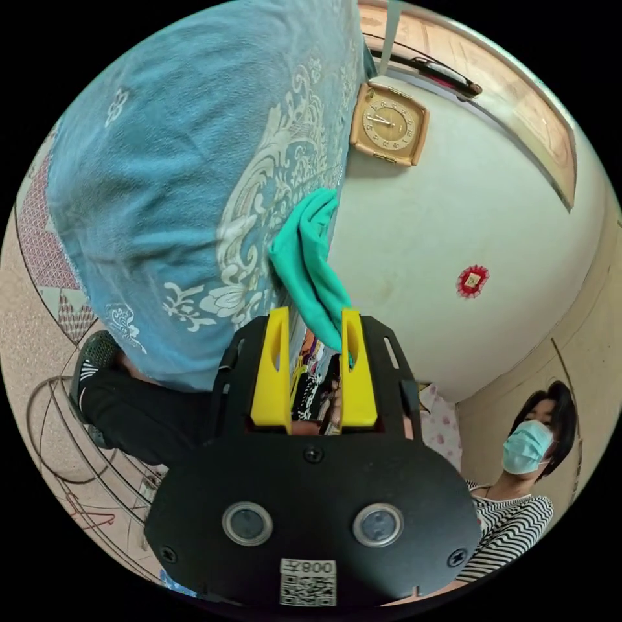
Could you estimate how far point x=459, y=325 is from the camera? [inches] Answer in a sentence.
The estimated depth of point x=459, y=325 from the camera is 62.2 inches.
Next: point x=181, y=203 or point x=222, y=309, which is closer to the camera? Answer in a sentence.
Of point x=181, y=203 and point x=222, y=309, nearest the camera position is point x=181, y=203.
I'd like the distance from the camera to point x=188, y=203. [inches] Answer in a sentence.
The distance between the lens and point x=188, y=203 is 3.5 inches.
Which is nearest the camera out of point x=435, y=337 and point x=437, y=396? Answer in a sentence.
When point x=435, y=337 and point x=437, y=396 are compared by distance to the camera, the closer is point x=435, y=337.
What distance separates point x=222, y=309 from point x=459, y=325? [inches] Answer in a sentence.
Taking depth into account, point x=222, y=309 and point x=459, y=325 are 85.9 inches apart.
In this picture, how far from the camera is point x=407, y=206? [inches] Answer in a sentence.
The range from the camera to point x=407, y=206 is 39.5 inches.
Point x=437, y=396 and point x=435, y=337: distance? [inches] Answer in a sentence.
Point x=437, y=396 and point x=435, y=337 sit about 50.3 inches from each other.
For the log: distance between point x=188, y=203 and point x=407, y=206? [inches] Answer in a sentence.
Point x=188, y=203 and point x=407, y=206 sit about 52.6 inches from each other.
